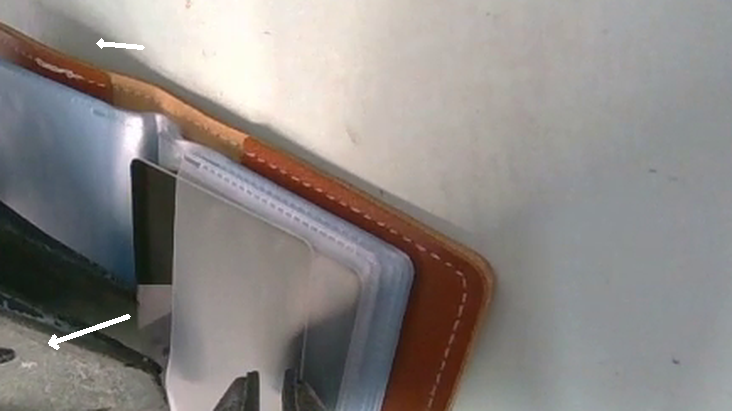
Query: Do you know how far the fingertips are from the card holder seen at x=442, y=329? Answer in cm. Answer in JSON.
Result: {"estimate_cm": 4.1}
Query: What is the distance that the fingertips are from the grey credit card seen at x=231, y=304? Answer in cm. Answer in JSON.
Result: {"estimate_cm": 2.2}
